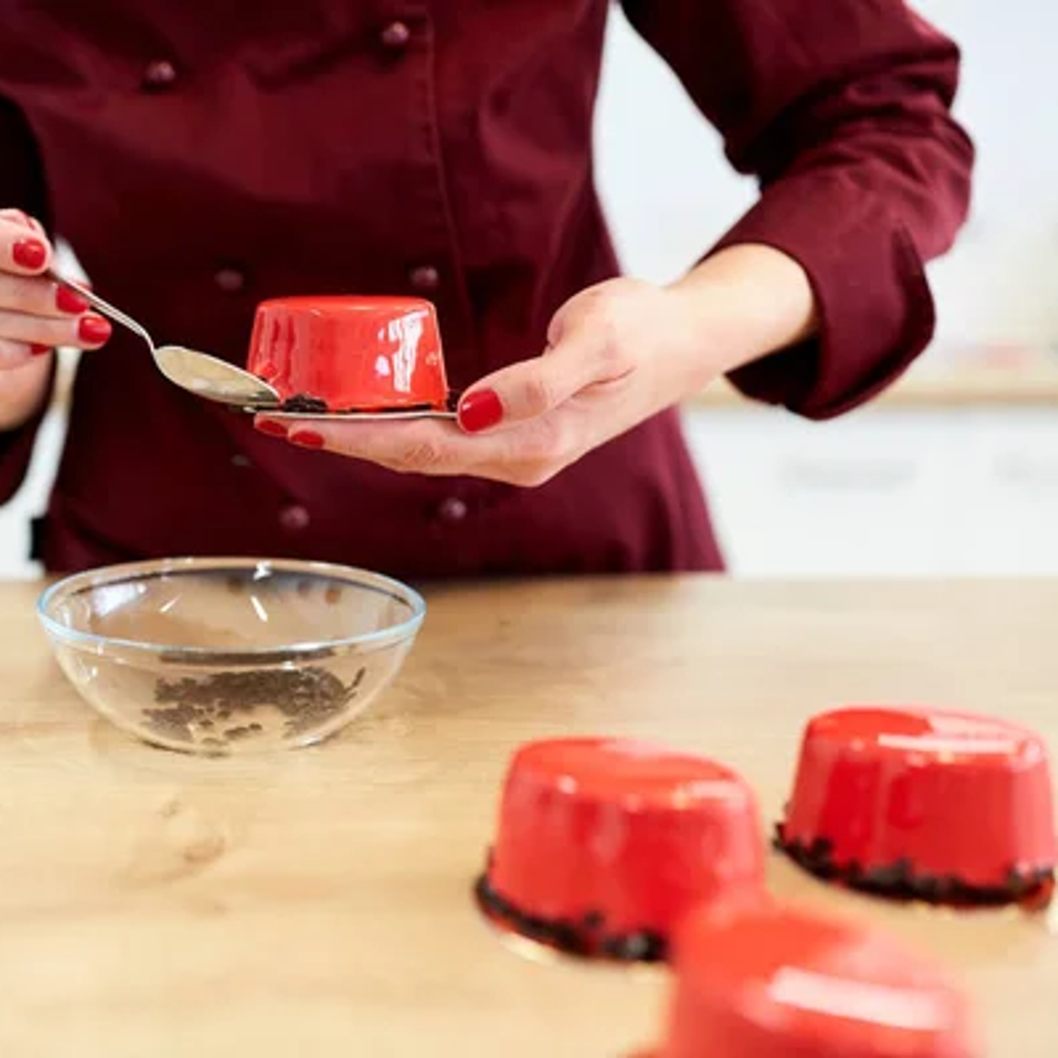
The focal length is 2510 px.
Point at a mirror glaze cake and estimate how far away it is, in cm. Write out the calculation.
Pixel: (617, 845)
Edge pixels: (488, 866), (757, 823)
Apparent size = √((757 − 488)² + (866 − 823)²) = 272 px
Real size ≈ 8.5 cm
Depth = focal length × real size ÷ apparent size = 2510 × 8.5 ÷ 272 = 78.4 cm
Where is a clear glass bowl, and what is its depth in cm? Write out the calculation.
Pixel: (231, 649)
Edge pixels: (54, 649), (411, 646)
Apparent size = √((411 − 54)² + (649 − 646)²) = 357 px
Real size ≈ 13.5 cm
Depth = focal length × real size ÷ apparent size = 2510 × 13.5 ÷ 357 = 94.9 cm
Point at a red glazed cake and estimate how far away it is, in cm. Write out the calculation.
Pixel: (924, 805)
Edge pixels: (794, 786), (1054, 826)
Apparent size = √((1054 − 794)² + (826 − 786)²) = 263 px
Real size ≈ 8.5 cm
Depth = focal length × real size ÷ apparent size = 2510 × 8.5 ÷ 263 = 81.1 cm
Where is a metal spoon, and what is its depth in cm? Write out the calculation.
Pixel: (189, 361)
Edge pixels: (46, 276), (271, 408)
Apparent size = √((271 − 46)² + (408 − 276)²) = 261 px
Real size ≈ 10.7 cm
Depth = focal length × real size ÷ apparent size = 2510 × 10.7 ÷ 261 = 102.9 cm
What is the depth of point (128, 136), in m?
1.160
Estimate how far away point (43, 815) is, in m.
0.885
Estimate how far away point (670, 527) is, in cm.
127.1
